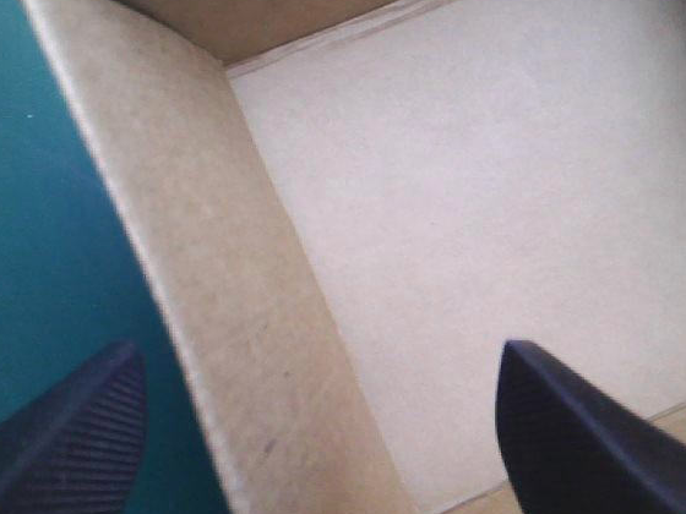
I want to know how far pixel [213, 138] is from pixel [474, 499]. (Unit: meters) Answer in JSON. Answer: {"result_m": 0.156}
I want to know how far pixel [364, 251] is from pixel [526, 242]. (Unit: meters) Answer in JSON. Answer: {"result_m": 0.060}
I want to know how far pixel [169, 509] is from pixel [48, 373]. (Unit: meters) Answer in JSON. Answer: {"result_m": 0.064}
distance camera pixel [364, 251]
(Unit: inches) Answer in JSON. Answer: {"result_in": 8.7}
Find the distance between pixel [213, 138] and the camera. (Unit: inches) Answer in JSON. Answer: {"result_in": 6.9}
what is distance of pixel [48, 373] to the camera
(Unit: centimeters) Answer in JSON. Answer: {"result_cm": 21.3}
